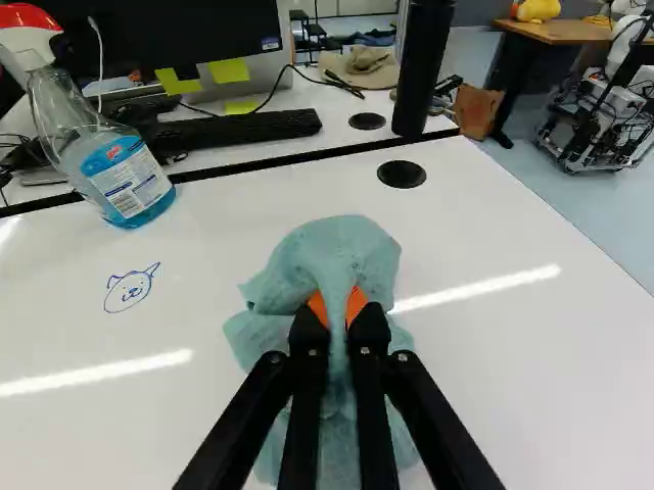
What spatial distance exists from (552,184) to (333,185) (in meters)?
1.906

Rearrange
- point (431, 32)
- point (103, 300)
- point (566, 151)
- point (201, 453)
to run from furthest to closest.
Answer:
point (566, 151)
point (431, 32)
point (103, 300)
point (201, 453)

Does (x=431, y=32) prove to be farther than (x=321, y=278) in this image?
Yes

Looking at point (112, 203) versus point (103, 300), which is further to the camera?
point (112, 203)

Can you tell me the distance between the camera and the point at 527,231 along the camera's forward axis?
1.150 ft

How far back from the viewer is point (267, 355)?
12.5 cm

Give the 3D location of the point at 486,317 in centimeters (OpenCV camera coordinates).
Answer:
(16.9, 7.1, 27.2)

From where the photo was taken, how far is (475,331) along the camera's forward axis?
0.263 metres

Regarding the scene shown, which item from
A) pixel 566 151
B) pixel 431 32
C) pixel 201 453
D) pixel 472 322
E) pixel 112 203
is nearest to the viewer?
pixel 201 453

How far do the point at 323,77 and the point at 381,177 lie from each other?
528mm

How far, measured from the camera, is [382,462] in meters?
0.081

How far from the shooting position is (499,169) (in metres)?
0.447

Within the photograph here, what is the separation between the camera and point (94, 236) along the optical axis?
1.227ft

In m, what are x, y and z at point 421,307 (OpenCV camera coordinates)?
(0.099, 0.062, 0.283)

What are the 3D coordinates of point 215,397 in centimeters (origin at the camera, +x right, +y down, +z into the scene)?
(-11.6, 13.7, 23.2)

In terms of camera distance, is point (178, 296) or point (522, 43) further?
point (522, 43)

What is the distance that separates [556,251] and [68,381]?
0.596m

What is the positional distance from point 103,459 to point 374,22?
252.44 inches

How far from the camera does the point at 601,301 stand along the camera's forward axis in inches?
10.93

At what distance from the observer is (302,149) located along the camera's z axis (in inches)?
20.03

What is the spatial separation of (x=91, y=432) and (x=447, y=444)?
0.310 meters

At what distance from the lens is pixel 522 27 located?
5.165 feet

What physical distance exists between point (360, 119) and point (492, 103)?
6.156 ft
